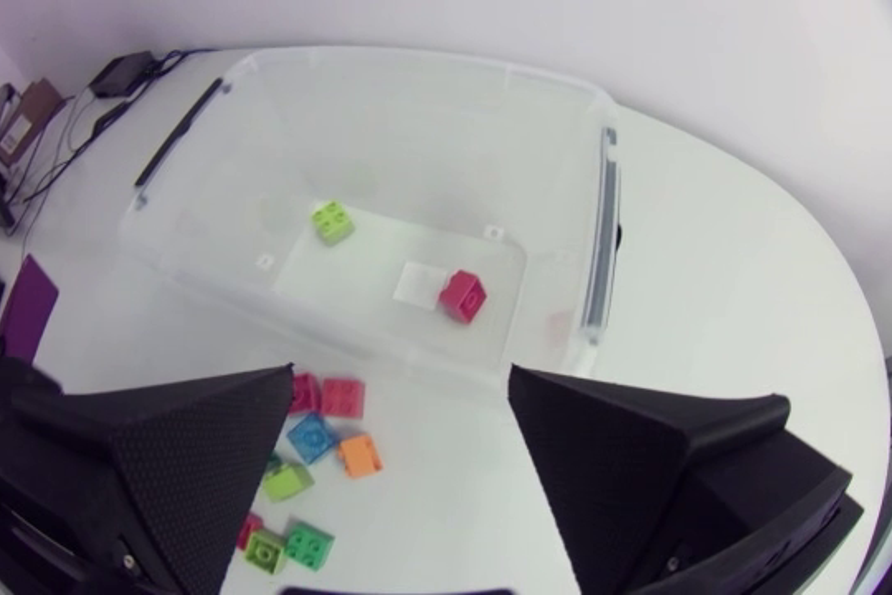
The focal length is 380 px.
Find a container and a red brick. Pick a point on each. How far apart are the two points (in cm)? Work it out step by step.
Container: pixel (605, 182), depth ≈ 17.3 cm
Red brick: pixel (464, 296), depth ≈ 29.3 cm
Offset in the image plane ≈ 8.7 cm
Depth offset = 29.3 - 17.3 = 12.0 cm
Straight-line distance = √(offset in the image plane² + depth offset²) = √(8.7² + 12.0²) = 14.8 cm
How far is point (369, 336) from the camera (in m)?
0.14
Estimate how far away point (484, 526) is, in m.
0.25
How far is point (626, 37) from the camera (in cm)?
33.1
